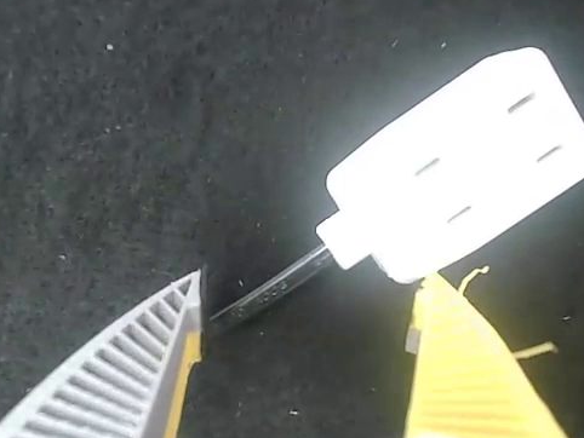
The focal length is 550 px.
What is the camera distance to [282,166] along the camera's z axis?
128mm

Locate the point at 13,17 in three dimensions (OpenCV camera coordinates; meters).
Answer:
(-0.060, -0.044, 0.117)

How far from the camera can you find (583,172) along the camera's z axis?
0.110 meters

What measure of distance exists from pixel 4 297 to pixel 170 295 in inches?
1.71

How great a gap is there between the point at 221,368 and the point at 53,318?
0.136 feet

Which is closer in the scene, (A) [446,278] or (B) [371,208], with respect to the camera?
(B) [371,208]

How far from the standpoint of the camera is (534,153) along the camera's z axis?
10.8 centimetres

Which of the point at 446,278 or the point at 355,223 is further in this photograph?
the point at 446,278

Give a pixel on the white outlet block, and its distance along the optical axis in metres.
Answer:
(459,165), 0.109 metres

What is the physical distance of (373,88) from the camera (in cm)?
12.8

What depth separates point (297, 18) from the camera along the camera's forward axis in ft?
0.406

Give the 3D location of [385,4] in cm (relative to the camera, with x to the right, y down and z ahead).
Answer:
(2.1, -4.9, 12.6)

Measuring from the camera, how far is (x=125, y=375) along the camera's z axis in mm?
91

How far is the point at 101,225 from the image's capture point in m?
0.125

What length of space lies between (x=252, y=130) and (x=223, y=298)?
41mm

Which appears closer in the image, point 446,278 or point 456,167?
point 456,167

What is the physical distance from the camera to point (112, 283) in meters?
0.128

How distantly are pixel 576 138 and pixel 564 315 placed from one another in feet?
0.178

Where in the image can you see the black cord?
(272, 289)
